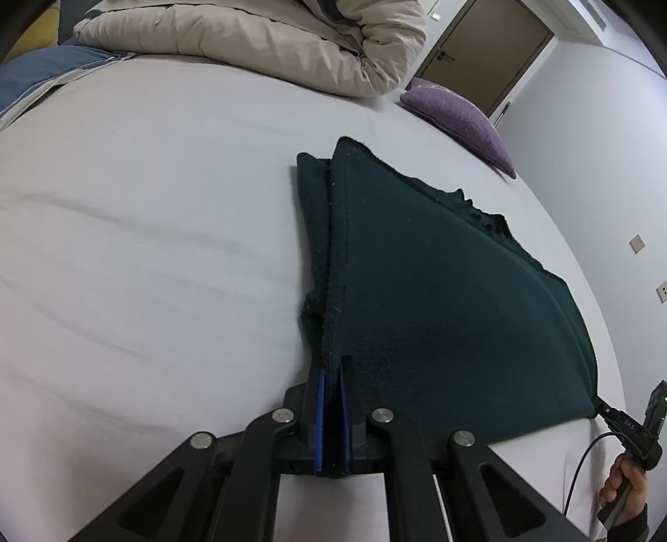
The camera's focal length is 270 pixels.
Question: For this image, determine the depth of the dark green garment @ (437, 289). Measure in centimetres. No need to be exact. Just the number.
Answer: 17

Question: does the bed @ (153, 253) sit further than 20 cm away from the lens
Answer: no

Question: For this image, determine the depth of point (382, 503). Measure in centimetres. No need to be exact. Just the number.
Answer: 9

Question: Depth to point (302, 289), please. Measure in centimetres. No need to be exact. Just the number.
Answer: 15

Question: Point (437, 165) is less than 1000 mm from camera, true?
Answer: yes

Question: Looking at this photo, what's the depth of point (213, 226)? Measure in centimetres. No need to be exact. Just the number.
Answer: 15

